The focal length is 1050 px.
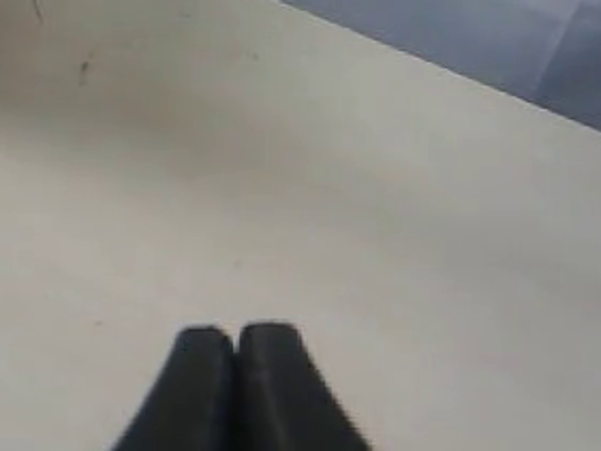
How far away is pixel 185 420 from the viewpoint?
0.310 feet

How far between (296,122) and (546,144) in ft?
0.612

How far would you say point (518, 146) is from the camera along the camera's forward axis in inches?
25.61

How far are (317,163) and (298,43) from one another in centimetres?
12.9

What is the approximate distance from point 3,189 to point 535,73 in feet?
1.685

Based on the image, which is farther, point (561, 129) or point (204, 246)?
point (561, 129)

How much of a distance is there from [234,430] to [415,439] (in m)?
0.324

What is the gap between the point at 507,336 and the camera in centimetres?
48.9

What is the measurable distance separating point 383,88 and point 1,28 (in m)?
0.236

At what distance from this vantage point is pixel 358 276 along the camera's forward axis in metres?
0.478

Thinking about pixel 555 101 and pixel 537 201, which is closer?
pixel 537 201

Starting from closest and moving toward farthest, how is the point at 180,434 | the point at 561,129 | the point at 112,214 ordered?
the point at 180,434, the point at 112,214, the point at 561,129

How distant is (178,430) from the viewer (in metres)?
0.093

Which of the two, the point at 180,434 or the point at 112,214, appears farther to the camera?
the point at 112,214

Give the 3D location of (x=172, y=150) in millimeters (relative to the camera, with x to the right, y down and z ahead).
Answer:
(-61, -35, 497)

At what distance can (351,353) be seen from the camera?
17.09 inches

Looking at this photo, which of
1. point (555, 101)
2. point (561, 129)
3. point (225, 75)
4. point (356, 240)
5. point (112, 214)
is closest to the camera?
point (112, 214)

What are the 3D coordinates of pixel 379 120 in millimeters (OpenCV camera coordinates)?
(45, -60, 604)

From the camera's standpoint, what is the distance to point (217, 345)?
0.111 metres

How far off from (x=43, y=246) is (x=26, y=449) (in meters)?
0.097

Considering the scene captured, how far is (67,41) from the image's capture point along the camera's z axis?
537mm

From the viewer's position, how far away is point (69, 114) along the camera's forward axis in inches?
19.12

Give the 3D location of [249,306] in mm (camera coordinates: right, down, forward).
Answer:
(-21, 33, 432)
